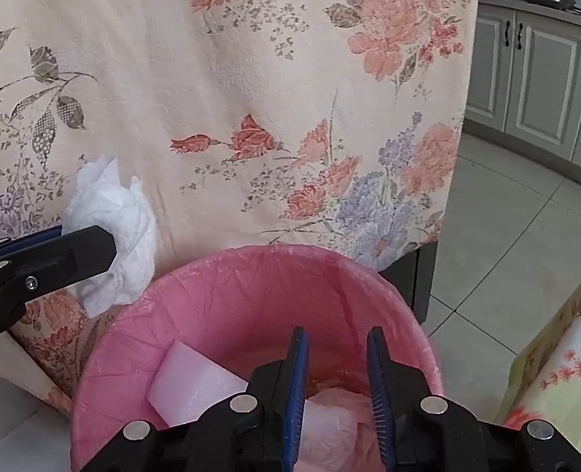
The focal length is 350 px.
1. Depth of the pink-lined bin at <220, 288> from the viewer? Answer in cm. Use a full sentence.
Relative to the camera, the pink-lined bin at <220, 288> sits at a depth of 27.7 cm.
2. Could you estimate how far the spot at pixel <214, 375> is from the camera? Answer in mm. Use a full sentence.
The spot at pixel <214, 375> lies at roughly 234 mm from the camera.
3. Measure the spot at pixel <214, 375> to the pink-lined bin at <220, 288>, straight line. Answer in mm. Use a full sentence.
Measured in 3D, the distance from the spot at pixel <214, 375> to the pink-lined bin at <220, 288> is 72 mm.
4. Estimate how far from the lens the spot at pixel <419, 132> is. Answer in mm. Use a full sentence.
In camera coordinates, the spot at pixel <419, 132> has a depth of 442 mm.
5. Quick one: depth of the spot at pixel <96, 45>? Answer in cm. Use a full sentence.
The spot at pixel <96, 45> has a depth from the camera of 19.8 cm.
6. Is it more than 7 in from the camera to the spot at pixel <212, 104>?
Yes.
